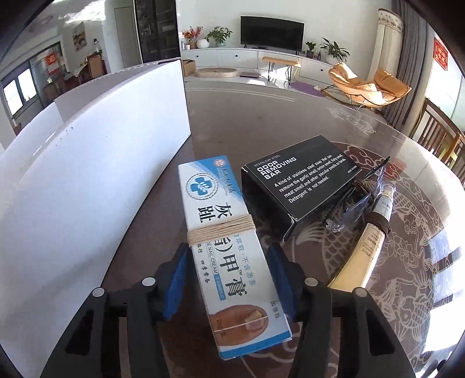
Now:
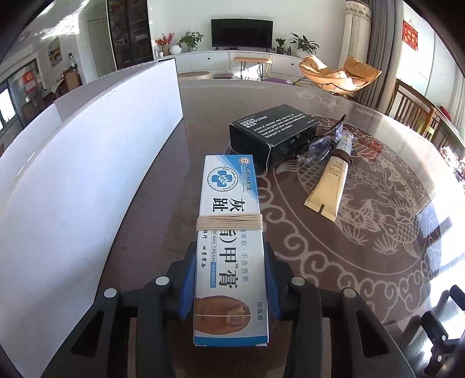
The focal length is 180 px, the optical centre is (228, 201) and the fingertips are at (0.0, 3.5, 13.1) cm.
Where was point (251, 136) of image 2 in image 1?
[270, 196]
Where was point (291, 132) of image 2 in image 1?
[325, 192]
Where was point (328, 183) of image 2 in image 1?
[356, 266]
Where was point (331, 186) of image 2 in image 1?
[358, 270]
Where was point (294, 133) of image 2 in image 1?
[329, 193]
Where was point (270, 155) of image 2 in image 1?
[292, 228]
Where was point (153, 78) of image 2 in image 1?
[155, 83]
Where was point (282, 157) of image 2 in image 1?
[307, 221]
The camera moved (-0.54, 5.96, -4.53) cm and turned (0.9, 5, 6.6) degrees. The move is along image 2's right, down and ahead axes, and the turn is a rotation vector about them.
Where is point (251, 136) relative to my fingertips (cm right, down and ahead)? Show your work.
In image 1: (270, 196)
Lens distortion: small
With the camera's turn undone = (270, 196) rotated by (-0.9, -5, -6.6) degrees = (253, 195)
Parallax in y = 195 − 136 = 59 px
Pixels from centre = 195 − 201 = -6 px
Depth = (focal length × move down − pixels from centre × move ahead) / parallax = (180 × 5.96 − (-6) × (-4.53)) / 59 = (1072.8 − 27.18) / 59 = 1045.62 / 59 = 17.7 cm
Right of the camera ≈ 2.4 cm
Down from the camera ≈ -6.7 cm
Offset = (right, down, depth) − fingertips = (2.4, -6.7, 17.7) − (0.0, 3.5, 13.1) = (2.4, -10.2, 4.6) cm
Between the fingers? no
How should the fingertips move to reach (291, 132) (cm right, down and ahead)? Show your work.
In image 1: (325, 192)
Lens distortion: too large to triangulate
Estimated depth ≈ 17.0 cm
Right of the camera ≈ 6.6 cm
Down from the camera ≈ -7.2 cm
Offset = (right, down, depth) − fingertips = (6.6, -7.2, 17.0) − (0.0, 3.5, 13.1) = (6.6, -10.7, 3.9) cm
Between the fingers? no
